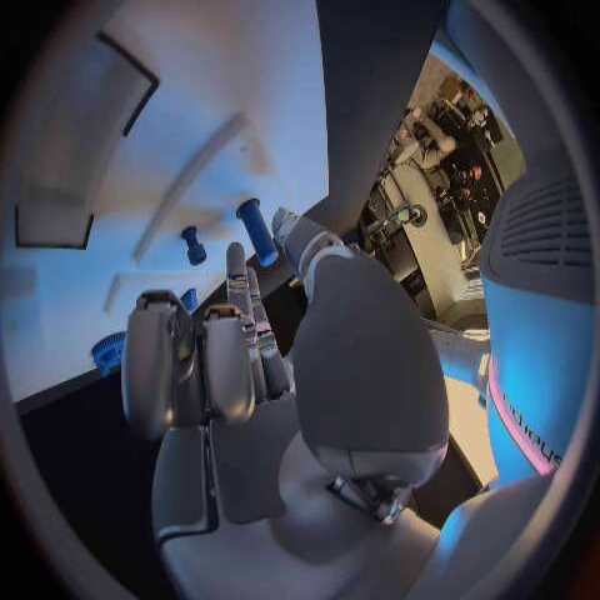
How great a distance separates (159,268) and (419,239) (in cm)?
310.2

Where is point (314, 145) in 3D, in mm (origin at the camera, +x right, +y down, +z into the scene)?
(15, -103, 119)

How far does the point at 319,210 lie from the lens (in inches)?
10.02

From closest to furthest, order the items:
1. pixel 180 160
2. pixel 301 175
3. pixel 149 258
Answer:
pixel 180 160
pixel 149 258
pixel 301 175

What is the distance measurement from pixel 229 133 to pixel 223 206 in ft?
0.165

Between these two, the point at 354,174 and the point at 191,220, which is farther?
the point at 354,174

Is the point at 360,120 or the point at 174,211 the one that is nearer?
the point at 174,211

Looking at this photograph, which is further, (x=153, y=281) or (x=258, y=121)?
(x=153, y=281)

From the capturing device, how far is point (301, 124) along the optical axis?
0.093 metres

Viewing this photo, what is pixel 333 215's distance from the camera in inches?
12.58

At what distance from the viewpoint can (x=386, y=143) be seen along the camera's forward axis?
0.563ft

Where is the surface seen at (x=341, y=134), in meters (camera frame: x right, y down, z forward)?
(0.042, -0.121, 0.124)

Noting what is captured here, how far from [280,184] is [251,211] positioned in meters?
0.037

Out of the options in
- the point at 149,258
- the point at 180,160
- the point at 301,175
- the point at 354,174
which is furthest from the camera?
the point at 354,174

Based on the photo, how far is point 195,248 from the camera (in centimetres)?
10.5

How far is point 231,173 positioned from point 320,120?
0.236ft

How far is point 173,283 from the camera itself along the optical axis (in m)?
0.148

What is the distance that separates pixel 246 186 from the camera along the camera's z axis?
0.113m

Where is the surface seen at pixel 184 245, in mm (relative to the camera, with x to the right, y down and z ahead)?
(-91, -34, 116)

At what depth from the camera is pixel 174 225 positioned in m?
0.093

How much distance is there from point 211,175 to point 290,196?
3.95 inches

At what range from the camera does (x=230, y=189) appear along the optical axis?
0.338 ft

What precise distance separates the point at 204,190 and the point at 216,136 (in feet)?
0.098
